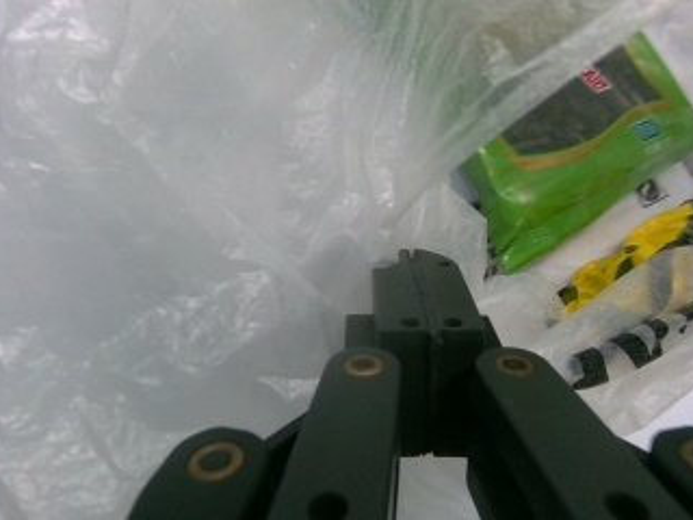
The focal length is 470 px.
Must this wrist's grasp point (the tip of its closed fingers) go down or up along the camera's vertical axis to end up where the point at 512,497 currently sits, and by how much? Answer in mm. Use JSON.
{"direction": "down", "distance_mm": 25}

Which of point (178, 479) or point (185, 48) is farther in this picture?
point (185, 48)

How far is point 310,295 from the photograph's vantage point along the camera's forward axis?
0.359 ft

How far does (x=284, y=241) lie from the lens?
0.377ft

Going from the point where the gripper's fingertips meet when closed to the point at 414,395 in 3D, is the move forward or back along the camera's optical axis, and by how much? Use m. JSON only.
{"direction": "back", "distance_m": 0.036}

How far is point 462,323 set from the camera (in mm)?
76

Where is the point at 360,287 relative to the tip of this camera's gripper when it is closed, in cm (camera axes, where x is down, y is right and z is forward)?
(0.0, -1.1, 0.3)

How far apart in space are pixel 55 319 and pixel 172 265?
24 millimetres

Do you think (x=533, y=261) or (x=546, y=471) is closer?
(x=546, y=471)

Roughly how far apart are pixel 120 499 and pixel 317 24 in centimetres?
14.6

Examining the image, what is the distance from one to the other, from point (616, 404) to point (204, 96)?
14.4 centimetres

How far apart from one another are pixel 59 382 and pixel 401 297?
6.7 centimetres

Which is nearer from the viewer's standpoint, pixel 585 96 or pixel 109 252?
pixel 109 252

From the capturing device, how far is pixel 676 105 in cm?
16.7

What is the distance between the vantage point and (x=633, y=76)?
16.7cm

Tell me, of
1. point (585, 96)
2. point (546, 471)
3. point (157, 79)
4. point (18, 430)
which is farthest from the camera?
point (585, 96)

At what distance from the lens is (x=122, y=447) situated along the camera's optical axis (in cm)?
9.1

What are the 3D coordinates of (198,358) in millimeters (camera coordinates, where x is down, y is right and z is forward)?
(21, -31, 100)

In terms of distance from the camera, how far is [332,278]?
114mm

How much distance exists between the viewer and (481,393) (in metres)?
0.066

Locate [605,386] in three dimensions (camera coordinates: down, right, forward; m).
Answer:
(0.035, 0.072, 0.128)

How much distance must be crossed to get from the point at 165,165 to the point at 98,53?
0.037 m

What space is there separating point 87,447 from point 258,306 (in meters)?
0.041

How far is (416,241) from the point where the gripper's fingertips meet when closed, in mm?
15

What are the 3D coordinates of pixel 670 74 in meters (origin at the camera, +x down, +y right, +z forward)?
(-0.071, 0.124, 0.173)

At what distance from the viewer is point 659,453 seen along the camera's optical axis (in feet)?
0.168

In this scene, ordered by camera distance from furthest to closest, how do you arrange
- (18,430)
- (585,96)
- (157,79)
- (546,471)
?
(585,96), (157,79), (18,430), (546,471)
